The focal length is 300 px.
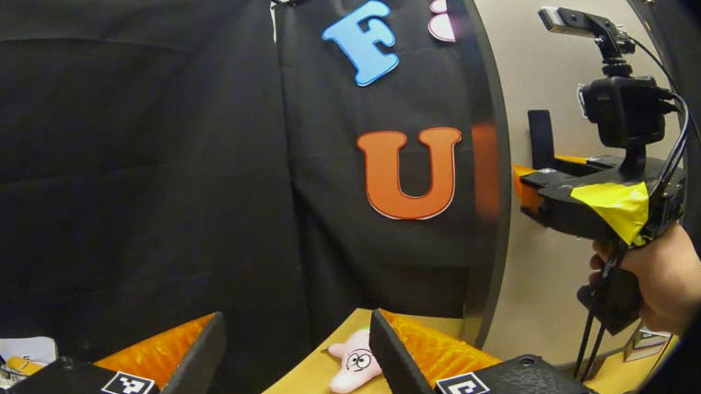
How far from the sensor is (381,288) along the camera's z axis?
3.619 feet

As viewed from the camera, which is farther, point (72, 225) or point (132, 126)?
point (132, 126)

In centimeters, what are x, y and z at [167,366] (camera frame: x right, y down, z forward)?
(-6.5, 7.5, 7.8)

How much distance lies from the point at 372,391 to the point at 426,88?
1.028m

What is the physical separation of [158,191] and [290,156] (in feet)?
1.810

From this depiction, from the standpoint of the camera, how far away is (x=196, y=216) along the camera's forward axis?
2.671 ft

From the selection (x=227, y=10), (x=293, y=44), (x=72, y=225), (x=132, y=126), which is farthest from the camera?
(x=293, y=44)

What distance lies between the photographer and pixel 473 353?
9.8 cm

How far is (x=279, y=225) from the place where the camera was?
104.1cm

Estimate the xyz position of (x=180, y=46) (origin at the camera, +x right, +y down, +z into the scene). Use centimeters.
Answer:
(-51.8, -54.3, 69.8)

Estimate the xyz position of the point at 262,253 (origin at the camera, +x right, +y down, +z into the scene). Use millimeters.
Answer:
(-306, 232, 998)

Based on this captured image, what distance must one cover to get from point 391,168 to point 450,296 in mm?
579

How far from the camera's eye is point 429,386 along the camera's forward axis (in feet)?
0.261

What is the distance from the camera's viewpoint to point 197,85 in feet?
2.522

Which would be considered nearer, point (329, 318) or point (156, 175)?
point (156, 175)

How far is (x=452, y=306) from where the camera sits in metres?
0.986

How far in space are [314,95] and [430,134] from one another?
497 mm

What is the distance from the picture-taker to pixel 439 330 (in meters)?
0.761

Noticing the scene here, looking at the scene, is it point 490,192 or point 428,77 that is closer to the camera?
point 490,192

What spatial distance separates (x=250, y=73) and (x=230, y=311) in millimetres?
970

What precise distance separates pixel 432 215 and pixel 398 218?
0.408ft

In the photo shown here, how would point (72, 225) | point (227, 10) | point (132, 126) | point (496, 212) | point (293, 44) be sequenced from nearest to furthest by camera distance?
point (496, 212), point (72, 225), point (132, 126), point (227, 10), point (293, 44)

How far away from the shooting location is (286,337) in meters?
1.110
